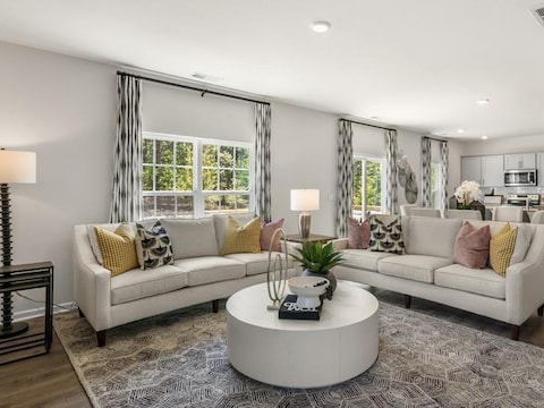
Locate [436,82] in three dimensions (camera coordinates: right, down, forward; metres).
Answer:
(2.14, -1.58, 4.47)

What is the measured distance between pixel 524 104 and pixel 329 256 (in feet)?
15.9

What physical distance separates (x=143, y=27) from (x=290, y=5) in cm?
135

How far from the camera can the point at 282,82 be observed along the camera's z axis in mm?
4664

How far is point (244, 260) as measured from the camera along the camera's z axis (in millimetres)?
4044

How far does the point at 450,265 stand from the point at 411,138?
5.51 meters

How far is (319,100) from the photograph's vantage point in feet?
18.2

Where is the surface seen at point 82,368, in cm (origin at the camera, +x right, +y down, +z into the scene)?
(-134, 117, 270)

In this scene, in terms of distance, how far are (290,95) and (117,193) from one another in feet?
8.97

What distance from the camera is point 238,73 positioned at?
172 inches

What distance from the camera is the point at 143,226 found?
12.7ft

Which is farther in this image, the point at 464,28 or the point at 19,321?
the point at 19,321

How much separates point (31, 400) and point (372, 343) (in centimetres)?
217

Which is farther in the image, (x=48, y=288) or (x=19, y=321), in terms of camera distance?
(x=19, y=321)

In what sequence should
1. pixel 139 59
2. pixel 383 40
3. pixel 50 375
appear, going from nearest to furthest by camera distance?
pixel 50 375 < pixel 383 40 < pixel 139 59

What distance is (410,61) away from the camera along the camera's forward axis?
380 cm

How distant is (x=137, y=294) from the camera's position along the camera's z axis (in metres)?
3.24

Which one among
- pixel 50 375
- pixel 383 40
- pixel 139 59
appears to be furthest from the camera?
pixel 139 59

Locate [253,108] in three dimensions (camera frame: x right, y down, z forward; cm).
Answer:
(-26, -143, 541)

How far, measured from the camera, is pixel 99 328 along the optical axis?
3043 mm

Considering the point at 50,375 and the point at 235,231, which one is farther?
the point at 235,231

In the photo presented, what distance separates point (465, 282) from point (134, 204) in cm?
363

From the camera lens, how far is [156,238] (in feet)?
12.1
